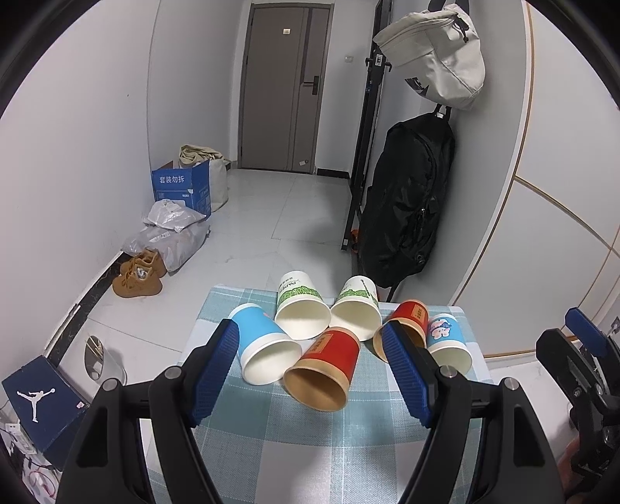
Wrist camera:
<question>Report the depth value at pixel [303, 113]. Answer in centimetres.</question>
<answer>192.0</answer>
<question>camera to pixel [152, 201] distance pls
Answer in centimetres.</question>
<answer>105.3</answer>
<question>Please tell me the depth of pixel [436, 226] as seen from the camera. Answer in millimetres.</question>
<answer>495</answer>
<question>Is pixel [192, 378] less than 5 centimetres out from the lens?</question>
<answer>No.</answer>
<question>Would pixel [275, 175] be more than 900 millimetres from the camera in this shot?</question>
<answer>Yes.</answer>
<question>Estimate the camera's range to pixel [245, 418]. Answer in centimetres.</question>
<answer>19.8</answer>
